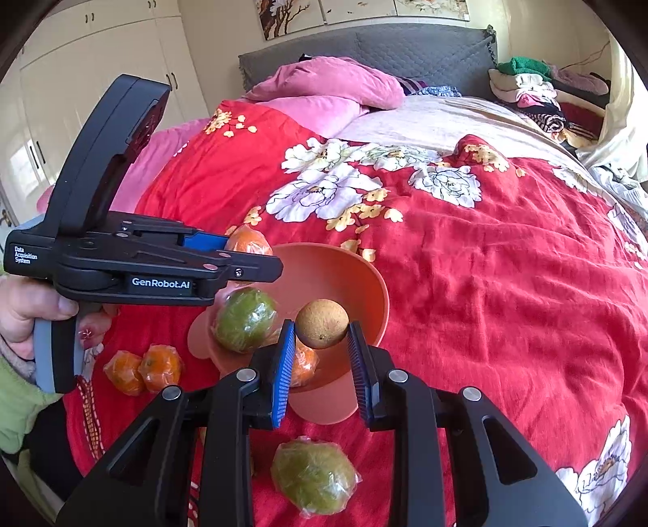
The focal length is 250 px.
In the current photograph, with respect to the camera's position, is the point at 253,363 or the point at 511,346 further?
the point at 511,346

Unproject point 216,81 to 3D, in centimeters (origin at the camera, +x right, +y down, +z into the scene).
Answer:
(-110.3, -195.7, 190.9)

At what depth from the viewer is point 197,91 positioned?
1.990m

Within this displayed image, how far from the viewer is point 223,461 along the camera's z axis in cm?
4.2

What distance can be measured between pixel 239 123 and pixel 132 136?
0.400m

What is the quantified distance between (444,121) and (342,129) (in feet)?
1.148

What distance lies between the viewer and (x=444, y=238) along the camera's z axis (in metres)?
0.217

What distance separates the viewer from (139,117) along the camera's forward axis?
0.233 ft

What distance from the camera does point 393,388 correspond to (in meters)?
0.073

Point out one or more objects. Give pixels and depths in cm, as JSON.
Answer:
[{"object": "wrapped green fruit", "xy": [245, 320], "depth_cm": 17.3}, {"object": "small round brown fruit", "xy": [322, 329], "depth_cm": 11.2}, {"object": "salmon-pink bowl", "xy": [365, 292], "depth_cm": 18.7}]

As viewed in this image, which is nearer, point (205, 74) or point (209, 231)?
point (209, 231)

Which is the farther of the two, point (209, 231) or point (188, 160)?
point (188, 160)

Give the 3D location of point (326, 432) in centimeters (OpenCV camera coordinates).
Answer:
(0.3, 10.1, 12.8)

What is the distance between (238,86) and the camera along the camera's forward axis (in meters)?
1.907

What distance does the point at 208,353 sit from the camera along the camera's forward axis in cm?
17.7

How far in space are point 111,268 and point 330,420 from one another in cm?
13.3

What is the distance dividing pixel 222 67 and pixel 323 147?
2429 mm

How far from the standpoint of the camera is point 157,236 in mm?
153
